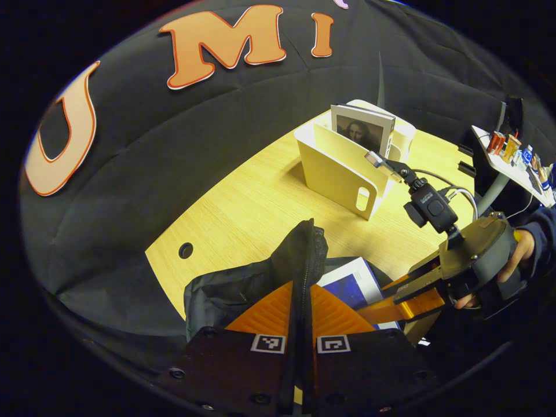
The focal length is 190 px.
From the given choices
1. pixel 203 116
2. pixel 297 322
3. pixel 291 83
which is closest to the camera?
pixel 297 322

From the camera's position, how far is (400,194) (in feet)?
1.507

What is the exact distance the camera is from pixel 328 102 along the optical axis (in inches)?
26.68

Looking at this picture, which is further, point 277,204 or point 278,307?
point 277,204

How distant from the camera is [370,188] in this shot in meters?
0.339

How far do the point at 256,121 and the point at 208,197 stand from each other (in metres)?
0.337

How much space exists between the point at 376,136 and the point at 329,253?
0.333 meters

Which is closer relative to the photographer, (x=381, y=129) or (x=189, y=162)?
(x=381, y=129)

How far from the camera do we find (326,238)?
0.430 m

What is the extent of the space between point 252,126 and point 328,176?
0.349 meters

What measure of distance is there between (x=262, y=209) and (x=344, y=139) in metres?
0.312

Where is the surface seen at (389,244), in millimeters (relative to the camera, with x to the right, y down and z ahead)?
(266, 99, 379)

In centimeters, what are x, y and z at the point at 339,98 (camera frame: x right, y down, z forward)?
(25.7, -56.3, 66.0)

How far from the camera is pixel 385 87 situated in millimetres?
605

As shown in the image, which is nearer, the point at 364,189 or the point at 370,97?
the point at 364,189

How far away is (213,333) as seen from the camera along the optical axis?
0.212 feet

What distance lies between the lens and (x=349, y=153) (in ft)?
1.387

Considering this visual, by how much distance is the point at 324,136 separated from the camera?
0.443 meters

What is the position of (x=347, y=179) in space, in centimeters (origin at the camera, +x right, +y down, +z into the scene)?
(15.0, -7.3, 37.6)

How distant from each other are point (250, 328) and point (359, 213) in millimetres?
432

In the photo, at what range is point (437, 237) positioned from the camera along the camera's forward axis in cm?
35.0

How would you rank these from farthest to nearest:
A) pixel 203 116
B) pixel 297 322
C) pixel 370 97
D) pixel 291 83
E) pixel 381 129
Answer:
pixel 370 97, pixel 291 83, pixel 203 116, pixel 381 129, pixel 297 322

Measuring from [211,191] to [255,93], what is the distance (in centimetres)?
40.6
